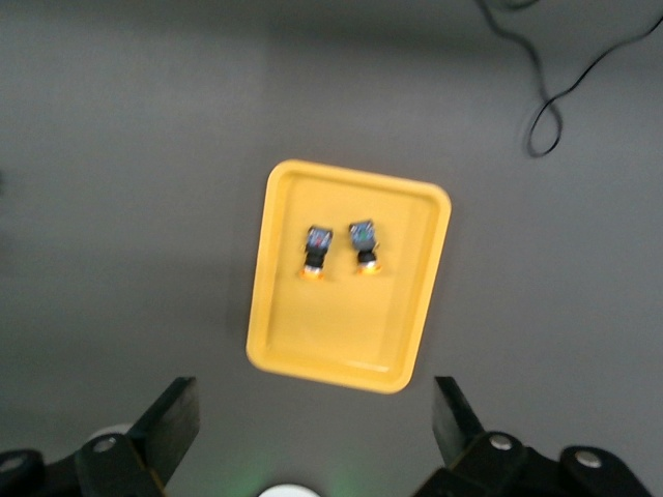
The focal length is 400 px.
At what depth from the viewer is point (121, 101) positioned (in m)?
0.599

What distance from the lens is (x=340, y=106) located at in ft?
1.901

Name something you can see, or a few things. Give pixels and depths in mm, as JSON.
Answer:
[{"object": "yellow tray", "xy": [342, 342], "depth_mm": 655}]

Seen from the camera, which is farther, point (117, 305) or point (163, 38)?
point (117, 305)

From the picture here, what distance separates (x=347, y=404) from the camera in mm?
681

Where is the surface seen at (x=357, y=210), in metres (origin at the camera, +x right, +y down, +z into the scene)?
(0.036, -0.059, 0.608)

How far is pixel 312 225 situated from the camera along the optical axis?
0.618 metres

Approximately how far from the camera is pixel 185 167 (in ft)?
2.013

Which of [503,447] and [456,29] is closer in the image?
[503,447]

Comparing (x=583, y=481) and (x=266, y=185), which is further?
(x=266, y=185)

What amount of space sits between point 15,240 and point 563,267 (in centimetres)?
88.0

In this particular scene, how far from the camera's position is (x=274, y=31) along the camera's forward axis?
0.564m

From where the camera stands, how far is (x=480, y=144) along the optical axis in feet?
1.892

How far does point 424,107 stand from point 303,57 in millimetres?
187

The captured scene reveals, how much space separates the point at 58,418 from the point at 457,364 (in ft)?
2.364

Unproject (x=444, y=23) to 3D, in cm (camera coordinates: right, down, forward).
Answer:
(15.2, -31.2, 54.6)

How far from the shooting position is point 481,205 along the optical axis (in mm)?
595

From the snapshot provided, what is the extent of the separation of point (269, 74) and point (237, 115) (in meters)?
0.076
